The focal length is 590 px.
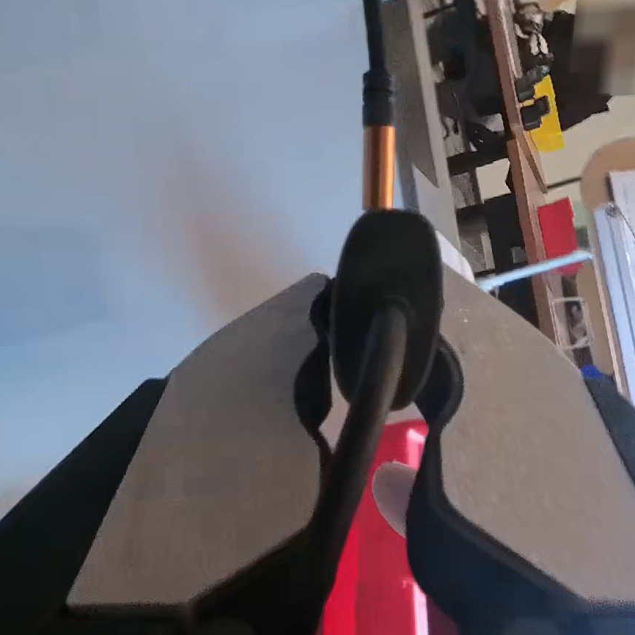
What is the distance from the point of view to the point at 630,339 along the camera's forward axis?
1.558 feet

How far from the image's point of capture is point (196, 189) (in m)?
0.244

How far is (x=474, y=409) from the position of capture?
0.086m

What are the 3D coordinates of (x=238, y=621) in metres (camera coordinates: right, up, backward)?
(-0.008, -0.034, -0.068)

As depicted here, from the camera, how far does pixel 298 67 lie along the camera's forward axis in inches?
14.08

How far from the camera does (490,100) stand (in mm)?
1835

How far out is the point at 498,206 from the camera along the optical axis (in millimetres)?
1767

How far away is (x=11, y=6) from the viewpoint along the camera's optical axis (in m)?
0.181

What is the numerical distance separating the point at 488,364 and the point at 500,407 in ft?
0.034

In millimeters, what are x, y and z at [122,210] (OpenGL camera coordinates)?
(-63, 36, -206)

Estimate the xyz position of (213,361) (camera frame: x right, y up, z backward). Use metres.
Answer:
(-0.016, -0.007, -0.101)

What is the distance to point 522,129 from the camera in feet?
5.827

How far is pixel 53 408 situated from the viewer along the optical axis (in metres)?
0.168
